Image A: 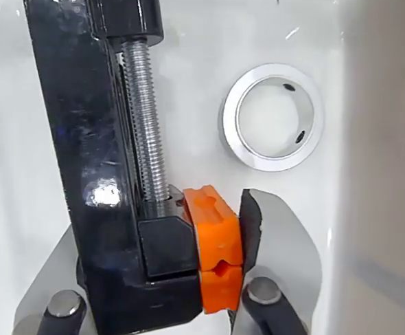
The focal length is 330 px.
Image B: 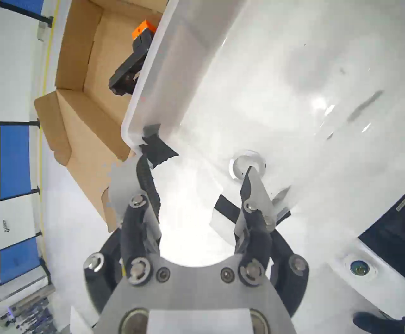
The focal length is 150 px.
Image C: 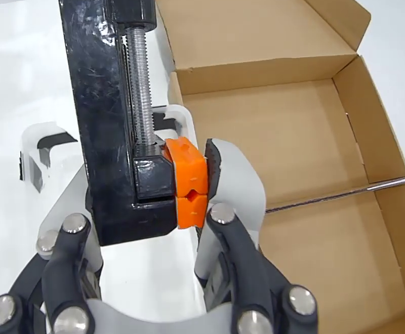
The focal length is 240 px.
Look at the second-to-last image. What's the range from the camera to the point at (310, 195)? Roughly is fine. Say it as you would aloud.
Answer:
Seven inches.
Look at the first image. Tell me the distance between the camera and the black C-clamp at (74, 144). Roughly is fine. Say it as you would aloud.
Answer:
Three inches.
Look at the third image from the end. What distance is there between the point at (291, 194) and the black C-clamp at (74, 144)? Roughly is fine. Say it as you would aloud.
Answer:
Five inches.
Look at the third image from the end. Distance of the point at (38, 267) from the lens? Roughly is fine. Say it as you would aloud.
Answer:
Seven inches.
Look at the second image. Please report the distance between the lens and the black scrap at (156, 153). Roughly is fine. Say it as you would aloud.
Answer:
Eight inches.
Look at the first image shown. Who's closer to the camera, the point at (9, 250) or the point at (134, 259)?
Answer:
The point at (134, 259).
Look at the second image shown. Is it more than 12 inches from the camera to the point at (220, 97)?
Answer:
No.
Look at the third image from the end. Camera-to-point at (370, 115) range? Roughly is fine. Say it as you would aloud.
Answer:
Six inches.
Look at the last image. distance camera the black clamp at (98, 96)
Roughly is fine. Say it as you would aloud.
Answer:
Three inches.
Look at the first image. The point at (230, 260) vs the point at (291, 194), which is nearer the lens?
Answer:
The point at (230, 260).
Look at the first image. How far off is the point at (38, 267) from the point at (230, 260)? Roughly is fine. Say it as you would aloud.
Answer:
Five inches.
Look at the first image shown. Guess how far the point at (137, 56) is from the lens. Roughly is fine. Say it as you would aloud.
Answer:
Four inches.
